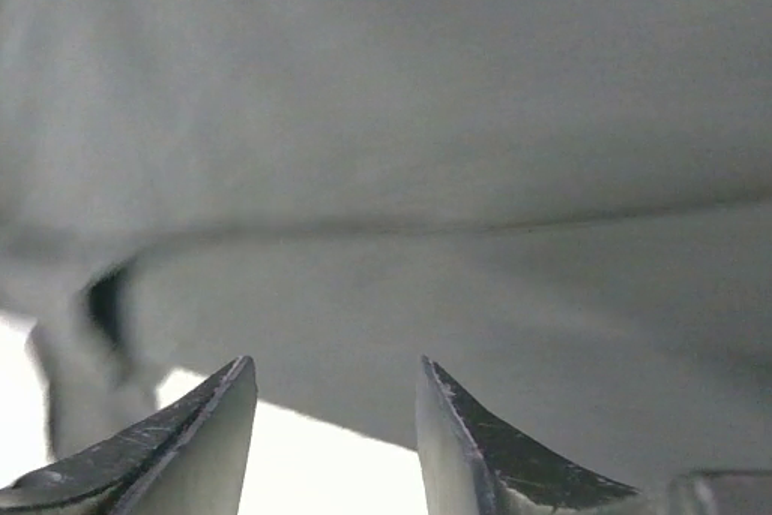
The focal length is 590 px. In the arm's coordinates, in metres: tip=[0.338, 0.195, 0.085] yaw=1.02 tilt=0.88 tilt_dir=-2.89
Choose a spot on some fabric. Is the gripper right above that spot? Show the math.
Fabric: at (463, 167)
Going straight down, the gripper lands at: (483, 302)
Offset right in the picture ≈ -0.009 m
Offset up in the picture ≈ 0.045 m
Picture right, in the arm's axes = (cos(yaw), sin(yaw)) = (cos(1.02), sin(1.02)) = (0.523, 0.852)
Picture up, in the arm's axes = (-sin(yaw), cos(yaw)) = (-0.852, 0.523)
Move = offset right * picture right + offset up * picture up = -0.009 * (0.523, 0.852) + 0.045 * (-0.852, 0.523) = (-0.043, 0.016) m
New position = tip + move = (0.338, 0.195) + (-0.043, 0.016) = (0.295, 0.211) m
Distance to move = sqrt((-0.043)^2 + 0.016^2) = 0.046 m
Lined up (within 0.02 m)? 0.046 >= 0.02, so no
